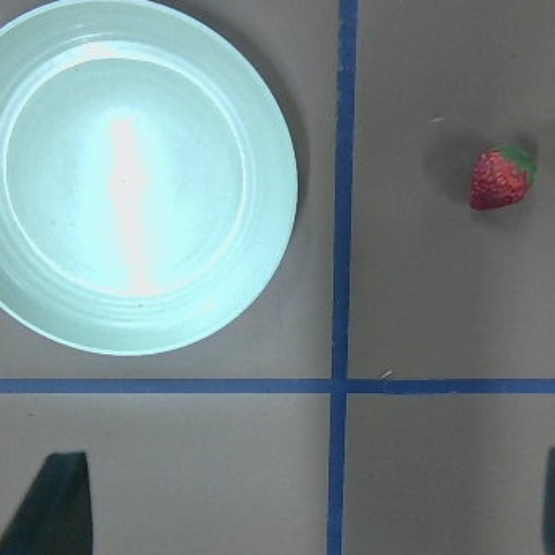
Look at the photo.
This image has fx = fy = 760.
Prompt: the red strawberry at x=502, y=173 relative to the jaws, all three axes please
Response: Roughly 11.0 cm to the right, 4.4 cm up and 25.8 cm forward.

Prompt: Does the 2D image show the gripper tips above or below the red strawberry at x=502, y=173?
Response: In the 2D image, the gripper tips are below the red strawberry at x=502, y=173.

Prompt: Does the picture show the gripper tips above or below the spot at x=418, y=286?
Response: In the picture, the gripper tips are below the spot at x=418, y=286.

